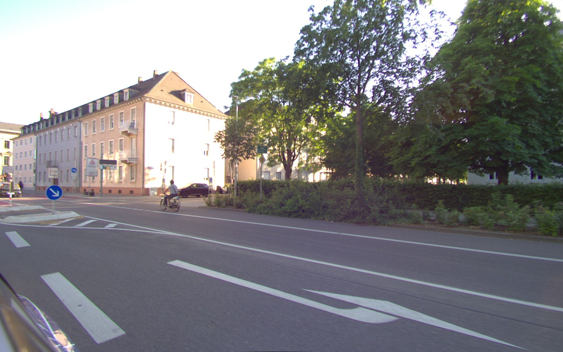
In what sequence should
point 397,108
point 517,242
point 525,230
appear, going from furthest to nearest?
point 397,108, point 525,230, point 517,242

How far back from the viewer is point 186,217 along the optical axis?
13.1 meters

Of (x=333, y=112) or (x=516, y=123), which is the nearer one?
(x=333, y=112)

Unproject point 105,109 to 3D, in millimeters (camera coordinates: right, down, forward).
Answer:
(-24579, -9146, 41936)

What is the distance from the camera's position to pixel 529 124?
15.1 meters

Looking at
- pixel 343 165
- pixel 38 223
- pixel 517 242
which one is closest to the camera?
pixel 517 242

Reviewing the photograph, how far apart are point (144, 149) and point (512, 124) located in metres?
33.4

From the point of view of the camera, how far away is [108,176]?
39.5 m

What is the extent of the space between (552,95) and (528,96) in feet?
8.85

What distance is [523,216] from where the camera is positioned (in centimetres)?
914

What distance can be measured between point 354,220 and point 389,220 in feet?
4.32

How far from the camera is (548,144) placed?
50.7ft

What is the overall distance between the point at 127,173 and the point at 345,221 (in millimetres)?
32563

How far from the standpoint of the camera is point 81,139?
149 feet

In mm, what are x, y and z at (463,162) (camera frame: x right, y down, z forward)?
(9599, -649, 15081)

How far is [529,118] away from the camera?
49.5 ft

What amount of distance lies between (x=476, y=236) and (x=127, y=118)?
38270 millimetres

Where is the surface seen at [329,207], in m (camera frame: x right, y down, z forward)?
(2.45, 1.46, 13.64)

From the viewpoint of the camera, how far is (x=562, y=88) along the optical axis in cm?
1720

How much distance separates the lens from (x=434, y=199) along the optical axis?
15.5 m

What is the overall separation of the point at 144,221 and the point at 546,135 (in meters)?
19.7

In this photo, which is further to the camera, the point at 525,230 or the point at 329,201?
the point at 329,201

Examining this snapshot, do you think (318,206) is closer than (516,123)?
Yes
